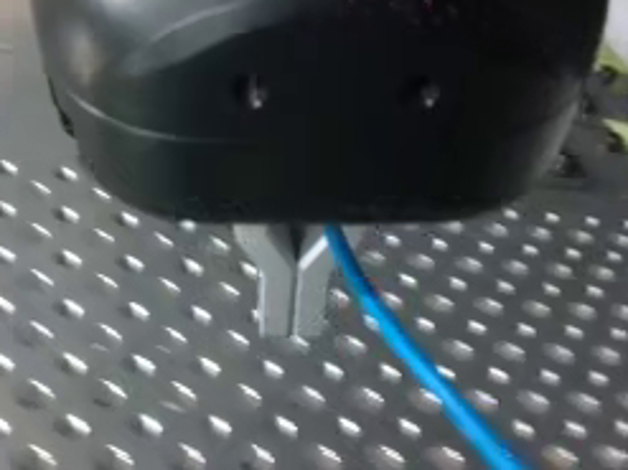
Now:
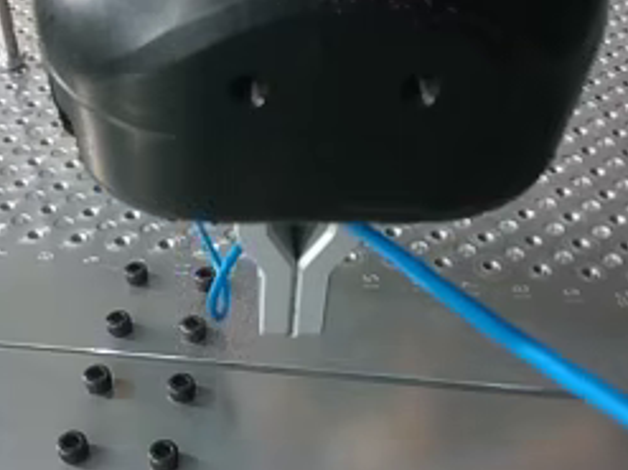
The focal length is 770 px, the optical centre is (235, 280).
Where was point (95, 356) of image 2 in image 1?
out of view
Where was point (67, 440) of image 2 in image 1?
out of view
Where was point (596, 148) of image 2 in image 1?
out of view
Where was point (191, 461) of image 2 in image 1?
out of view
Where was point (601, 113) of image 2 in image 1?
out of view
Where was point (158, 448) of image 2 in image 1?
out of view
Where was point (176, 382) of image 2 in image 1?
out of view
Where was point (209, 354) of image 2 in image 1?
out of view
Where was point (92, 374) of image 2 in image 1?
out of view
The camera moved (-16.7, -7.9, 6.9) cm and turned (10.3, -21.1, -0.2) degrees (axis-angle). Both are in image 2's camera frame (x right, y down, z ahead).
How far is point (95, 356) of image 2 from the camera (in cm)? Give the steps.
Match in image 1: out of view, so can't triangulate
Depth ≈ 28.7 cm
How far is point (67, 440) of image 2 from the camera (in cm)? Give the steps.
Match in image 1: out of view, so can't triangulate
Depth ≈ 25.5 cm
